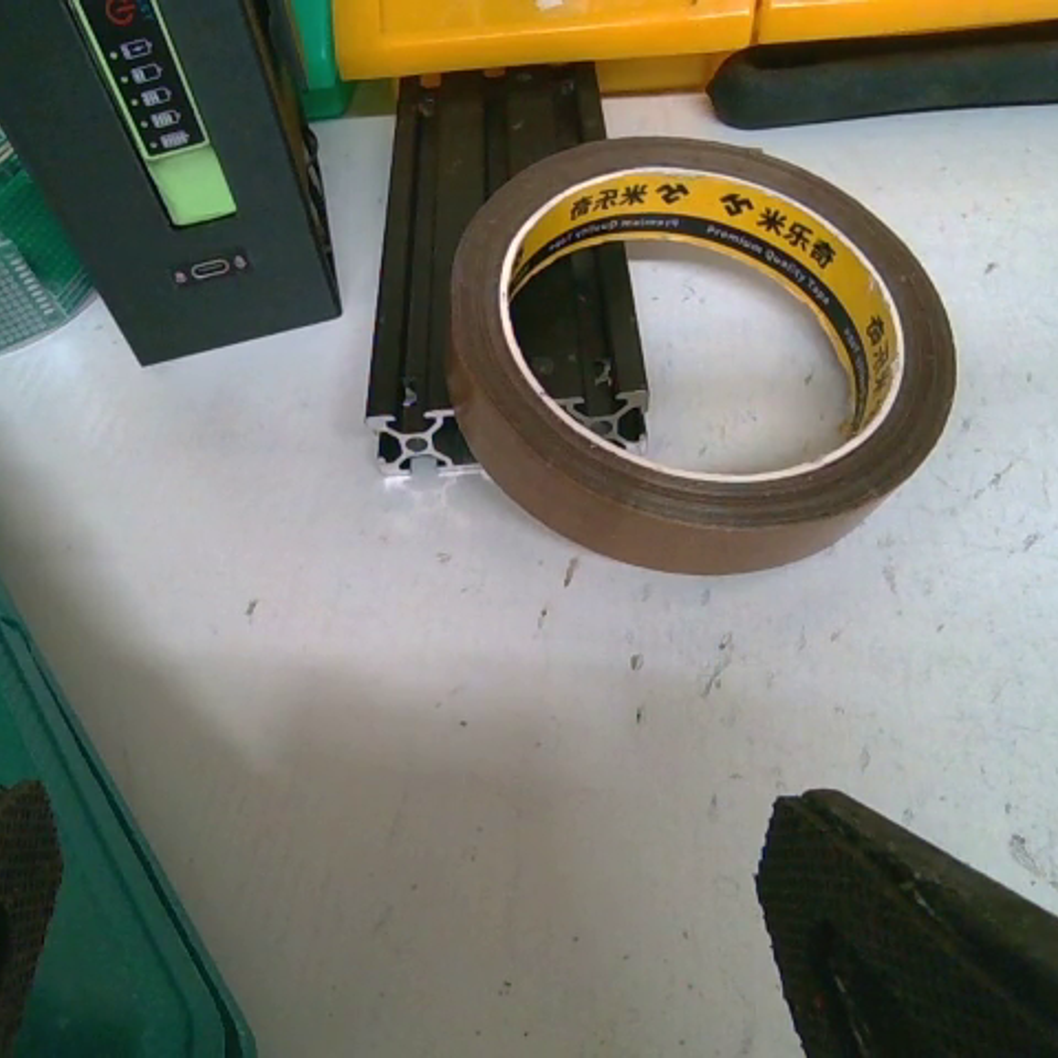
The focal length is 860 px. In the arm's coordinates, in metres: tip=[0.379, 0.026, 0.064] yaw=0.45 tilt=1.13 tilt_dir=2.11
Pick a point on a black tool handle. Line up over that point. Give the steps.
Black tool handle: at (772, 87)
Going straight down, the gripper lands at: (483, 958)
Gap right in the picture ≈ 0.096 m
Gap up in the picture ≈ 0.216 m
Picture right, in the arm's axes = (cos(yaw), sin(yaw)) = (cos(0.45), sin(0.45)) = (0.900, 0.435)
Picture up, in the arm's axes = (-sin(yaw), cos(yaw)) = (-0.435, 0.900)
Move = gap right × picture right + gap up × picture up = 0.096 × (0.900, 0.435) + 0.216 × (-0.435, 0.900) = (-0.008, 0.236) m
Target = tip + move = (0.379, 0.026) + (-0.008, 0.236) = (0.371, 0.262) m
Length of the move = √((-0.008)² + 0.236²) = 0.236 m
Lined up to begin with (within 0.02 m)? 0.236 ≥ 0.02, so no
